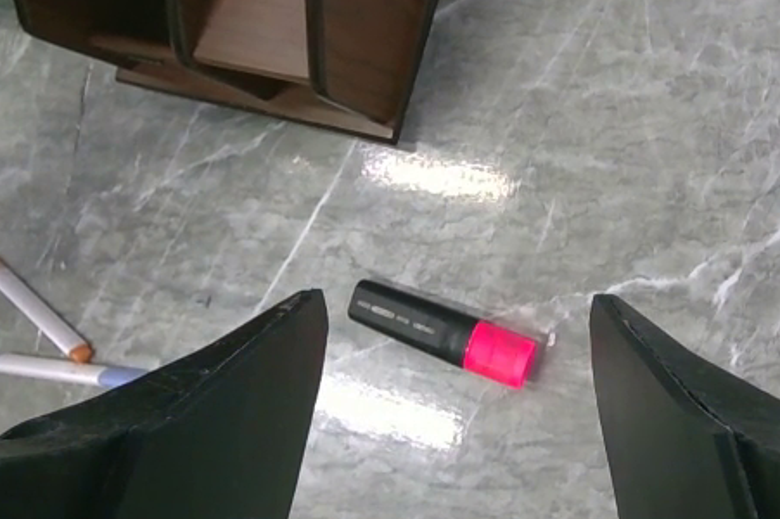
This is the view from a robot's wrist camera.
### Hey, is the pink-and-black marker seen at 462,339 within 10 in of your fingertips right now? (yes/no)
yes

